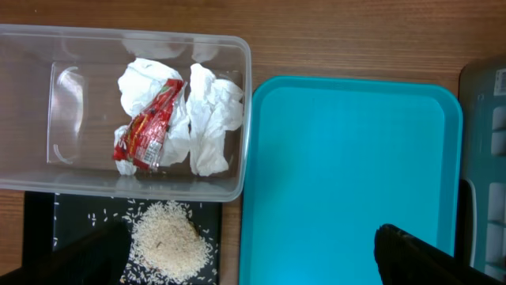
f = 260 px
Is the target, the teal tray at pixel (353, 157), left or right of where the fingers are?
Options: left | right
right
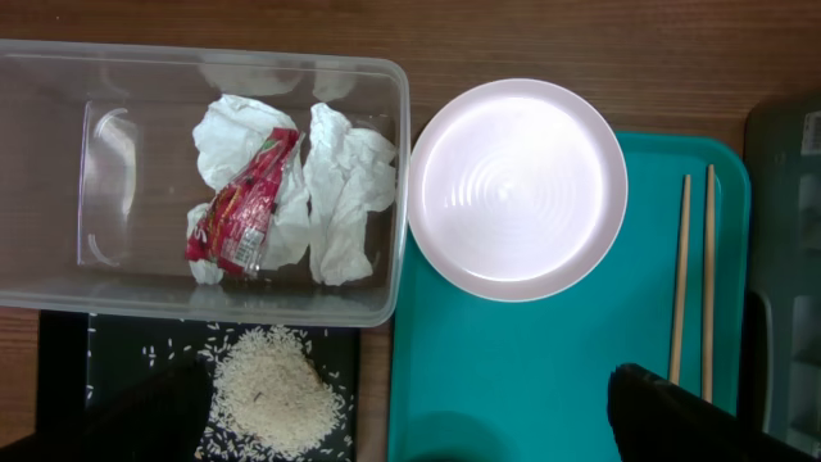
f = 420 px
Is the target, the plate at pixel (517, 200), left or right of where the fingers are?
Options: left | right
right
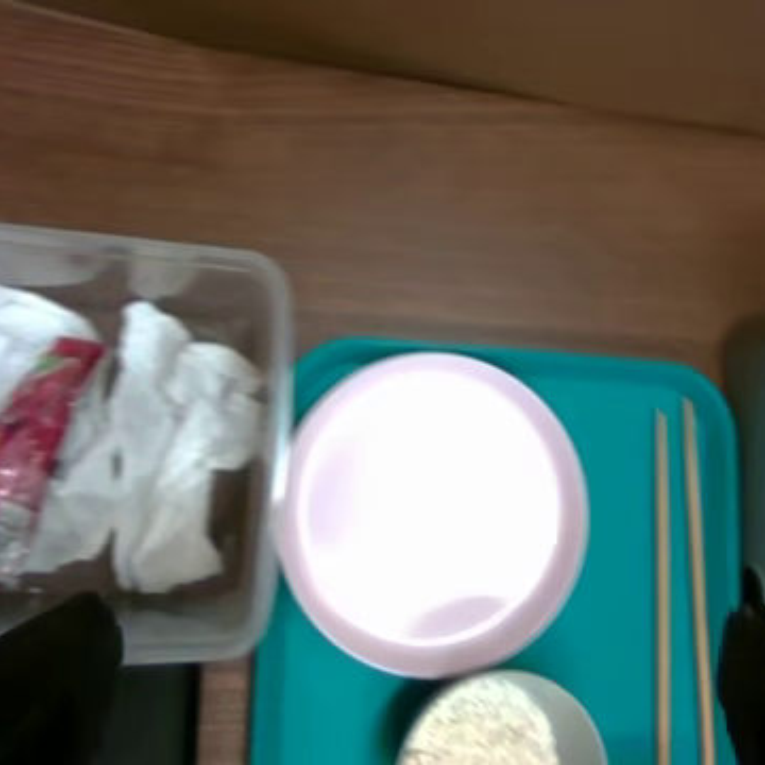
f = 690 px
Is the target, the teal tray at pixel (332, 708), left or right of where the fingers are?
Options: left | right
left
